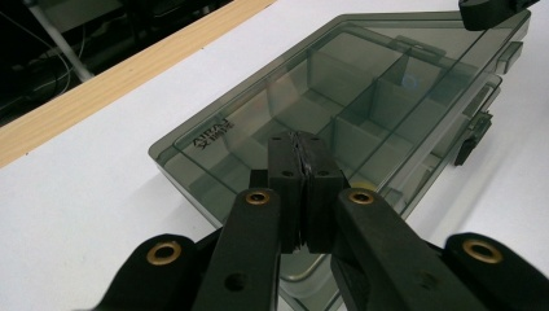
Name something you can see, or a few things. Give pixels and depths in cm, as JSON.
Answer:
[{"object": "lid", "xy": [363, 83], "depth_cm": 21.0}]

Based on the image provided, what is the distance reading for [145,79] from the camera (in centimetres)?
33.3

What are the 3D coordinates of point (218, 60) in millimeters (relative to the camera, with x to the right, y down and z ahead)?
(-61, -104, 305)

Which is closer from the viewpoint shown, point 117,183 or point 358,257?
point 358,257

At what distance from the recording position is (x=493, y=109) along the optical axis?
223mm

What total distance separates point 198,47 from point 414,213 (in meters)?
0.320

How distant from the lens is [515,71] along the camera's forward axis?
0.808 ft

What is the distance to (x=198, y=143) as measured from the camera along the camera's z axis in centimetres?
18.3

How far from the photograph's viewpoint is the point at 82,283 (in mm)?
174

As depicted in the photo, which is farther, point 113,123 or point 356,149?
point 113,123

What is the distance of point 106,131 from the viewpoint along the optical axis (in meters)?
0.256

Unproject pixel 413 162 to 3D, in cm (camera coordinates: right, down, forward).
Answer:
(5.8, 0.3, 11.8)

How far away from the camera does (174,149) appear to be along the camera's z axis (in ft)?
0.576

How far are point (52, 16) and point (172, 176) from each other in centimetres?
148.2

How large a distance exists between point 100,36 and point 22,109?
24.53 inches

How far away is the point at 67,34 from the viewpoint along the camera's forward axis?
1.371 meters

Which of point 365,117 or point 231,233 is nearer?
point 231,233

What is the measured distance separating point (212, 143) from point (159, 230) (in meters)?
0.070
